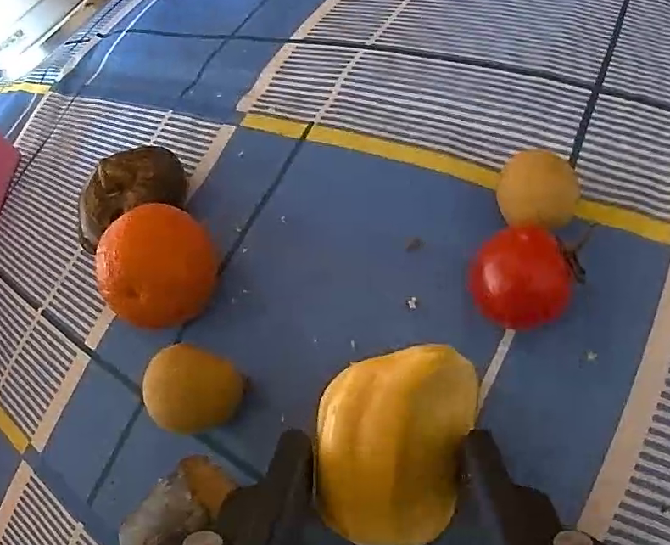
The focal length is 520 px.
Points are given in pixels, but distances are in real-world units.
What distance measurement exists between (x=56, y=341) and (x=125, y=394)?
0.049 metres

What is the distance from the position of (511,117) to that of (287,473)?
130mm

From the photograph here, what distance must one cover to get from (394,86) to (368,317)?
91 mm

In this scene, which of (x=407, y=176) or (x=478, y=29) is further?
(x=478, y=29)

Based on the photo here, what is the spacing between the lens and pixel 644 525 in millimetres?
95

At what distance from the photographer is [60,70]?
0.997 feet

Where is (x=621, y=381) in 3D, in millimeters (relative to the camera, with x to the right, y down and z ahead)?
(71, 26, 113)

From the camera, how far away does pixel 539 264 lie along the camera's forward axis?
0.117 metres

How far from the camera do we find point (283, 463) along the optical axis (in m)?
0.102

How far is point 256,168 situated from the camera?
190 mm

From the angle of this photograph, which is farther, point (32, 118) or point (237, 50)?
point (32, 118)

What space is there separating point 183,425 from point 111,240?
0.059 meters

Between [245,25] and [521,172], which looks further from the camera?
[245,25]

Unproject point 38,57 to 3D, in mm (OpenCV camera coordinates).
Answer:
(-240, -174, 344)

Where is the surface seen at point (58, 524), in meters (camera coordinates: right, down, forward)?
(-0.099, 0.085, 0.149)

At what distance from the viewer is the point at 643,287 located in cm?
12.1

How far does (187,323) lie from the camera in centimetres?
16.8

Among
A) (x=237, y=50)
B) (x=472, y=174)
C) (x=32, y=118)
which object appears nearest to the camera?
(x=472, y=174)

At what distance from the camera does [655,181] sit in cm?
13.2

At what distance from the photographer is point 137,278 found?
5.72 inches

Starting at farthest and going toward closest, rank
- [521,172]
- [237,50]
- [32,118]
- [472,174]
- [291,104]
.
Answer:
1. [32,118]
2. [237,50]
3. [291,104]
4. [472,174]
5. [521,172]

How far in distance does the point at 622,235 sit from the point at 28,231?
0.834ft

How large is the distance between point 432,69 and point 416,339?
105mm
